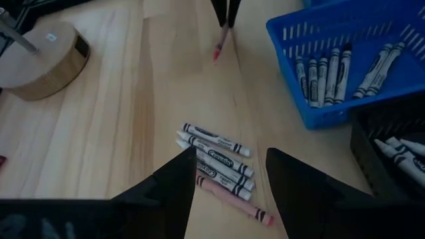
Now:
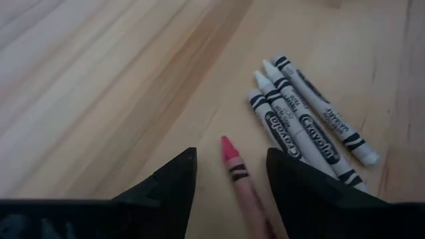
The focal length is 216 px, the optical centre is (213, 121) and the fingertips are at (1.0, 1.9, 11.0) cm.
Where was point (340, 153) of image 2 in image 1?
[232, 160]
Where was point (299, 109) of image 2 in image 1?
[205, 149]
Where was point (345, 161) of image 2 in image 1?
[236, 162]
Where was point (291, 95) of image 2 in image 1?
[198, 143]
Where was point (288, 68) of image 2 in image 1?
[190, 129]
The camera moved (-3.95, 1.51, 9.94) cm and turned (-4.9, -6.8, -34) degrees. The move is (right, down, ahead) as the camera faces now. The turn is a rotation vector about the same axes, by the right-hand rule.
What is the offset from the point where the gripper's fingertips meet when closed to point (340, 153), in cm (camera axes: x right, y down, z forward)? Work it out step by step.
In image 1: (232, 160)
Lens distortion: small
Corrected for the turn = (232, 160) rotated by (4.9, 6.8, 34) degrees = (236, 154)
Parallax in x = 236 - 340 = -104 px
Pixels from centre = 236 - 213 = 23 px
Depth = (focal length · move right - pixels from centre · move ahead) / parallax = (216 · (-3.95) - 23 · 9.94) / (-104) = (-853.2 - 228.62) / (-104) = -1081.82 / (-104) = 10.4 cm
Right of the camera = (x - centre x) · depth / focal length = (340 - 213) · 10.4 / 216 = 6.1 cm
Down from the camera = (y - centre y) · depth / focal length = (153 - 121) · 10.4 / 216 = 1.5 cm
Offset = (right, down, depth) - fingertips = (6.1, 1.5, 10.4) - (1.0, 1.9, 11.0) = (5.1, -0.4, -0.6) cm
Is that point where the fingertips would close? no
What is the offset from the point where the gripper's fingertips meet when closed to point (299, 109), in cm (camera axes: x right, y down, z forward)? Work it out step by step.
In image 1: (205, 149)
Lens distortion: small
Corrected for the turn = (205, 149) rotated by (4.9, 6.8, 34) degrees = (220, 130)
Parallax in x = 220 - 299 = -79 px
Pixels from centre = 220 - 213 = 7 px
Depth = (focal length · move right - pixels from centre · move ahead) / parallax = (216 · (-3.95) - 7 · 9.94) / (-79) = (-853.2 - 69.58) / (-79) = -922.78 / (-79) = 11.7 cm
Right of the camera = (x - centre x) · depth / focal length = (299 - 213) · 11.7 / 216 = 4.7 cm
Down from the camera = (y - centre y) · depth / focal length = (109 - 121) · 11.7 / 216 = -0.6 cm
Offset = (right, down, depth) - fingertips = (4.7, -0.6, 11.7) - (1.0, 1.9, 11.0) = (3.7, -2.5, 0.7) cm
Is that point where the fingertips would close? no
